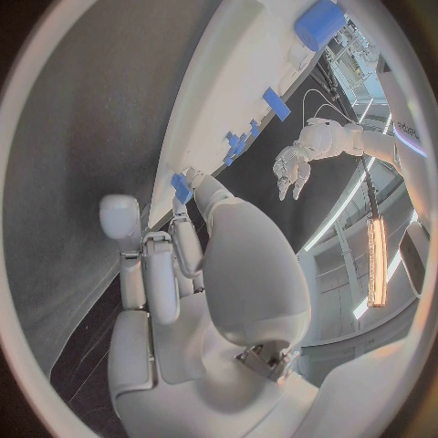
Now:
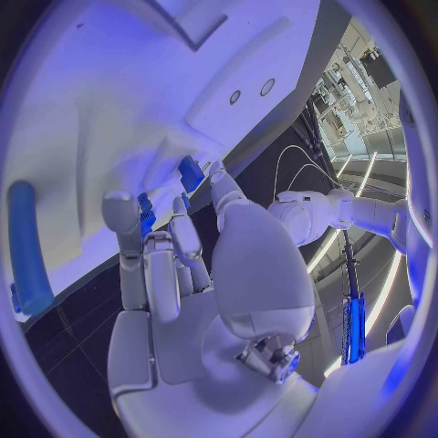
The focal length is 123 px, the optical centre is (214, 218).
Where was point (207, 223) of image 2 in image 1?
[244, 167]
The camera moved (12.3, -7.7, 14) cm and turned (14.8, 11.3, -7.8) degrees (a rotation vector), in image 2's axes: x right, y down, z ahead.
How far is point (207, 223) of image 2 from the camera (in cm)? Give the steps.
Match in image 1: (244, 167)
Lens distortion: too large to triangulate
Depth by eye ≈ 90.9 cm
